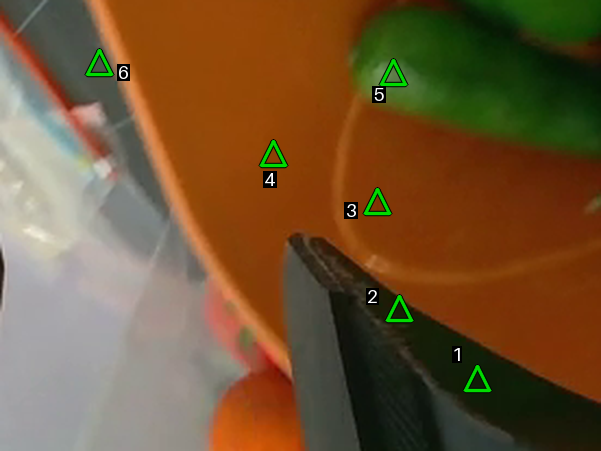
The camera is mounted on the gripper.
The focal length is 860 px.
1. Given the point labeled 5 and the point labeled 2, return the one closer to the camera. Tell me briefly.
The point labeled 2, it seems.
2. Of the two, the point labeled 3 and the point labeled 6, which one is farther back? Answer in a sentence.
The point labeled 6 is further.
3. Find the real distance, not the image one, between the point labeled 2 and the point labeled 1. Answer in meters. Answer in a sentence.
It comes to 0.023 metres.
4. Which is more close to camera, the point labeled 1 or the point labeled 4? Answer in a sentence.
That's the point labeled 1.
